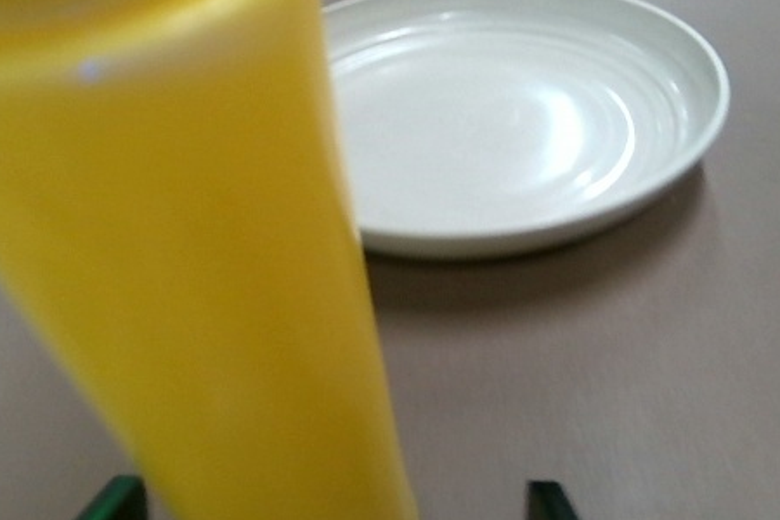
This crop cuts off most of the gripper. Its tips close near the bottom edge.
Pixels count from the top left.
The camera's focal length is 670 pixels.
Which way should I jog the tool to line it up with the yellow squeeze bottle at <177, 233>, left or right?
Left

